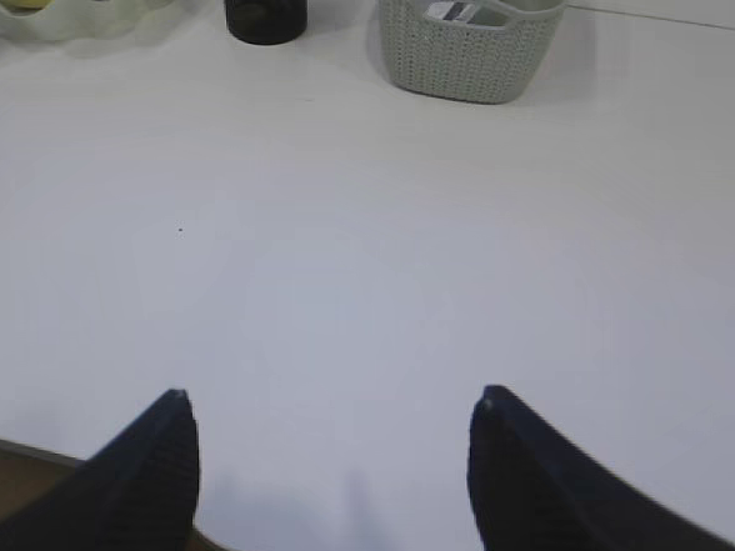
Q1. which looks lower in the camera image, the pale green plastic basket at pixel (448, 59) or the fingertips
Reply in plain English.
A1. The fingertips are lower in the camera image.

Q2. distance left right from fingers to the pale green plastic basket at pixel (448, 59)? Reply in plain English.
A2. Roughly 10.3 centimetres to the right.

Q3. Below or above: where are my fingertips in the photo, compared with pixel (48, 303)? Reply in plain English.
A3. In the photo, the fingertips are below pixel (48, 303).

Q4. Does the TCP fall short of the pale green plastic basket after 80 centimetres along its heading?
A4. no

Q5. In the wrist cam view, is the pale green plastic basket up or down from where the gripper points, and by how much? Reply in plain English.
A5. The pale green plastic basket is 2.6 centimetres up.

